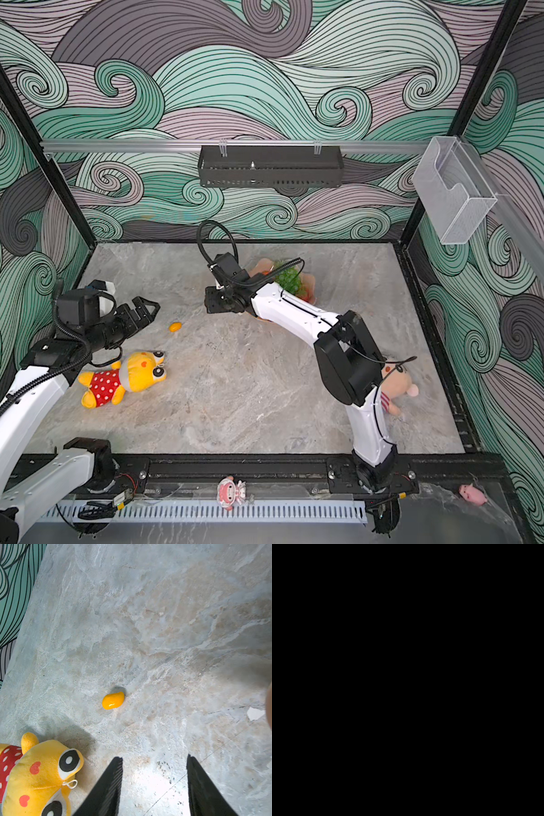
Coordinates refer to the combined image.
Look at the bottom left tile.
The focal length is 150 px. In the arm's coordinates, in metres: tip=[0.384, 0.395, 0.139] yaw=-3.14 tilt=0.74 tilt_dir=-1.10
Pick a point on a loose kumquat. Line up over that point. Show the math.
Loose kumquat: pixel (113, 701)
Spot straight below the gripper: (187, 733)
Gap right in the image ≈ -0.112 m
Gap up in the image ≈ 0.043 m
Image right, in the arm's axes = (cos(yaw), sin(yaw)) = (cos(-3.14), sin(-3.14)) = (-1.000, -0.002)
Image up, in the arm's axes = (-sin(yaw), cos(yaw)) = (0.002, -1.000)
Move = gap right * image right + gap up * image up = -0.112 * (-1.000, -0.002) + 0.043 * (0.002, -1.000) = (0.112, -0.043) m
Goal = tip + move = (0.384, 0.395) + (0.112, -0.043) = (0.496, 0.352) m
Length of the move = sqrt(0.112^2 + (-0.043)^2) = 0.120 m
Lined up before the move (within 0.02 m)? 0.120 >= 0.02, so no
